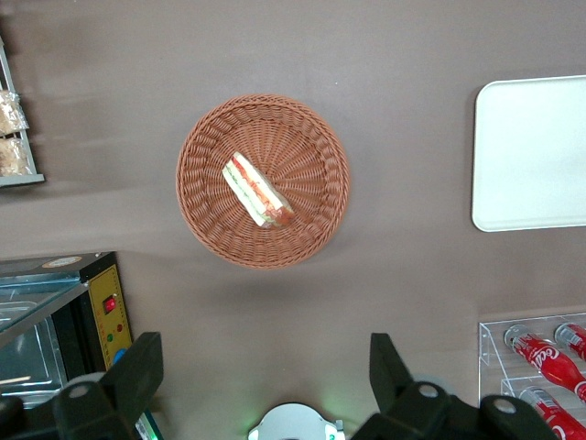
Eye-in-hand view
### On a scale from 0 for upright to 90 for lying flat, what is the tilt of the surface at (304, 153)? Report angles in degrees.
About 90°.

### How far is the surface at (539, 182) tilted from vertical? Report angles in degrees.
About 90°.

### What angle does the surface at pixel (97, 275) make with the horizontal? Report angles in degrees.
About 88°.

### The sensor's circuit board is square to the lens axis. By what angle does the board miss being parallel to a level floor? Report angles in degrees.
About 11°.

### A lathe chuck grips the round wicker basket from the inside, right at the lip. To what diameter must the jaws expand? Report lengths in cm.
About 27 centimeters.

